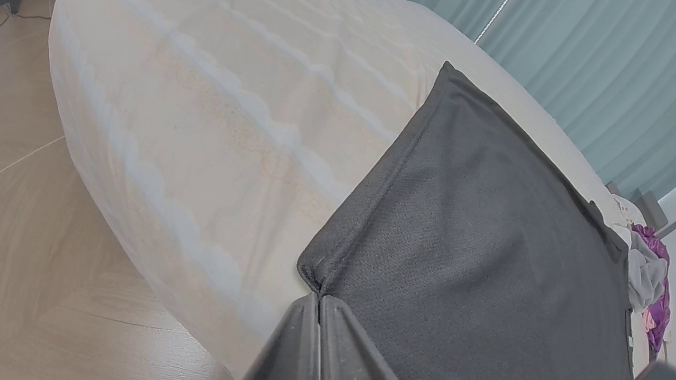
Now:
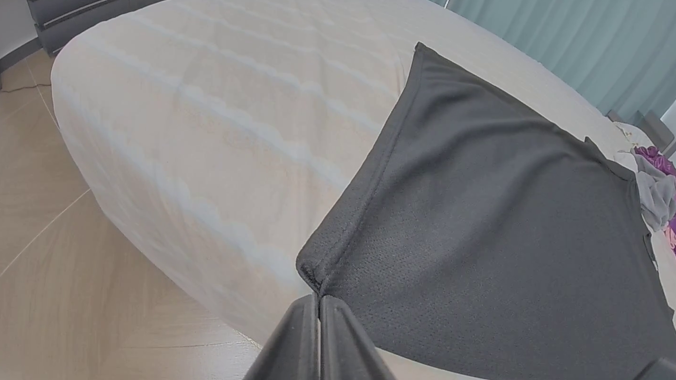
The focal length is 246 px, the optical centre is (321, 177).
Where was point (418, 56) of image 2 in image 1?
[443, 75]
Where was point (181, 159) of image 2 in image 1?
[142, 111]
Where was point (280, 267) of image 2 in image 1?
[222, 277]
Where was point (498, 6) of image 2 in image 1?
[526, 54]
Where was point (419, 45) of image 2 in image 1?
[447, 64]
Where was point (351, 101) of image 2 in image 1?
[363, 98]
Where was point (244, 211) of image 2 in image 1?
[195, 192]
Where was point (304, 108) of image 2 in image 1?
[306, 90]
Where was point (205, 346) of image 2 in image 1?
[145, 327]
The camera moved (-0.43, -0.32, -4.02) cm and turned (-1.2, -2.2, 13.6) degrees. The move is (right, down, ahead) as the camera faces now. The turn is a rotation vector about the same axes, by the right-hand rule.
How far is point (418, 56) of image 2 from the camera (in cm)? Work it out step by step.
Match in image 1: (443, 75)
Lens distortion: too large to triangulate
Depth ≈ 34.2 cm
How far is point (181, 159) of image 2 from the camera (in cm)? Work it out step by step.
Match in image 1: (142, 111)
Lens distortion: too large to triangulate
Depth ≈ 16.8 cm
